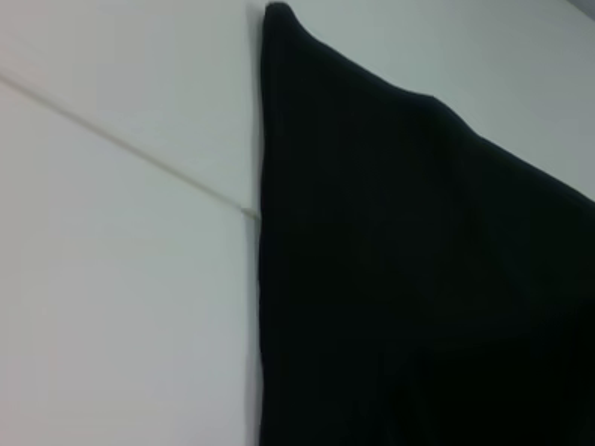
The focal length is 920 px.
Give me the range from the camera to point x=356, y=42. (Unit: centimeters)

Around 50.3 cm.

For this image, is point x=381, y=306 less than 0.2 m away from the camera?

No.

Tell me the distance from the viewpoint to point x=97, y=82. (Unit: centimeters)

Around 33.7 cm.

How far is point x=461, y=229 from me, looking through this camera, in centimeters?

Around 41.5 cm.

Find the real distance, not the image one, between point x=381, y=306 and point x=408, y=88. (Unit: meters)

Around 0.200 m.

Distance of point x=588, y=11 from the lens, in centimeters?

Around 91.8 cm.

